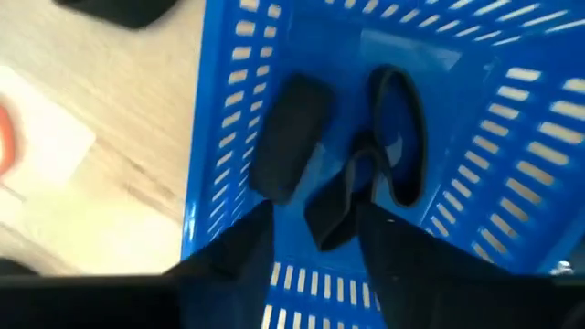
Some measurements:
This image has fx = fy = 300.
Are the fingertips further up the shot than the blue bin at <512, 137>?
No.
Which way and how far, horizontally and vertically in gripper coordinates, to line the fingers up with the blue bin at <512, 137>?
The in-plane displacement from the gripper axis to the blue bin at <512, 137> amounts to 70 mm right and 27 mm up.
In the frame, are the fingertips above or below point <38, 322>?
The fingertips appear above point <38, 322> in the frame.
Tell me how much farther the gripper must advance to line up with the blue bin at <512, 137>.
Moving straight along its axis, the tool tip reaches the level of the blue bin at <512, 137> after 8 mm.
